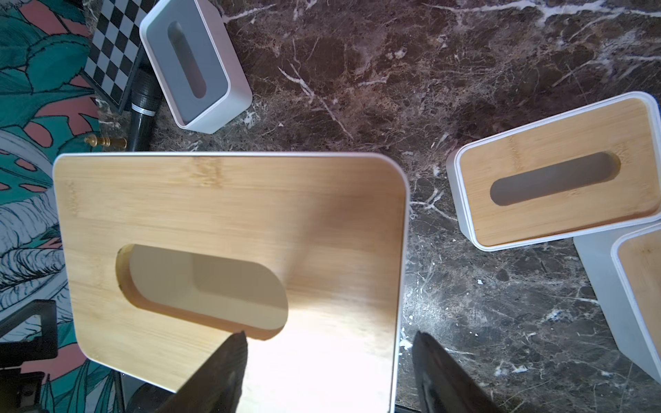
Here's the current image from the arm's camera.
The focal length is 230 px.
Q: How far is the surface at column 497, row 295 from me, looking through this camera? In cm, please. Just the number.
A: 33.8
Q: What is the depth value of the surface at column 368, row 218? In cm, please. Just the number.
A: 9.0
Q: What distance is there between the surface at column 482, row 358 and the surface at column 502, row 185? In cm, please. Just the number.
A: 25.6
Q: ok so the surface at column 416, row 115 and the surface at column 125, row 217, which one is further away from the camera in this shot
A: surface at column 416, row 115
Q: How far is the surface at column 118, row 268 from me, looking through this camera? In cm, please. Just the number.
A: 14.3
Q: Any idea how far the surface at column 368, row 218 is from the surface at column 118, row 268? In cm, please. Just the number.
A: 15.8
